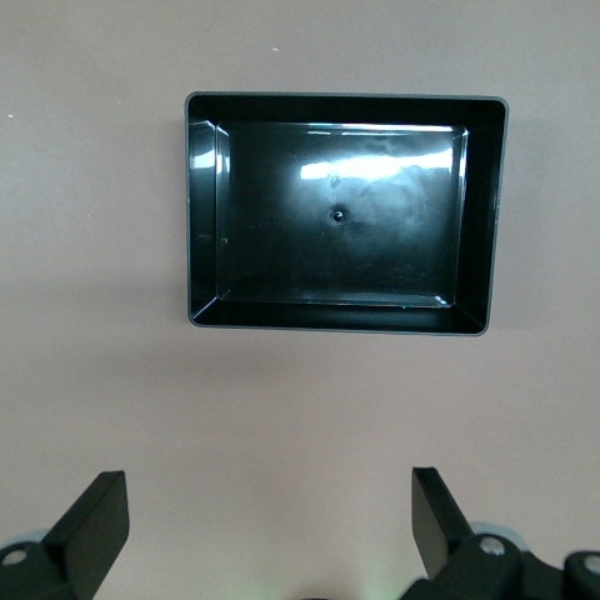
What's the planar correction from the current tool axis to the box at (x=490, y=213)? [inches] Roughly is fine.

right: 9 inches, up: 4 inches

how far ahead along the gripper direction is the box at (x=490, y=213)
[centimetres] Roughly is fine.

37 centimetres

